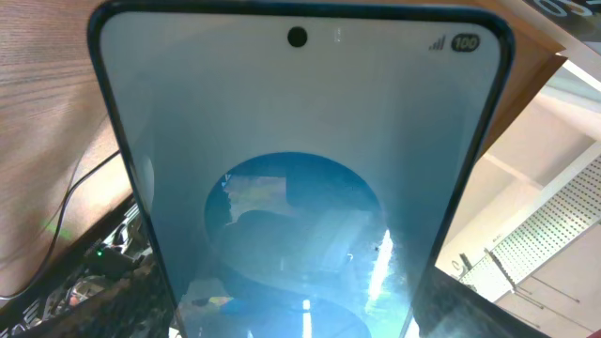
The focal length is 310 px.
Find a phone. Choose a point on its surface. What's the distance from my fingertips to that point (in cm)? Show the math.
Where the fingertips would meet: pixel (297, 277), depth ≈ 9.5 cm
Phone: pixel (301, 112), depth ≈ 6.1 cm
Forward = object depth - fingertip depth = 6.1 - 9.5 = -3.4 cm
Right of the fingertips ≈ 0.1 cm
Down from the fingertips ≈ -4.5 cm
Total distance = √(forward² + right² + down²) = √((-3.4)² + 0.1² + (-4.5)²) = 5.6 cm
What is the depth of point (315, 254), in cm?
7.9
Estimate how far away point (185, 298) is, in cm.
8.9
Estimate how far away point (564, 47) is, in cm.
83.1
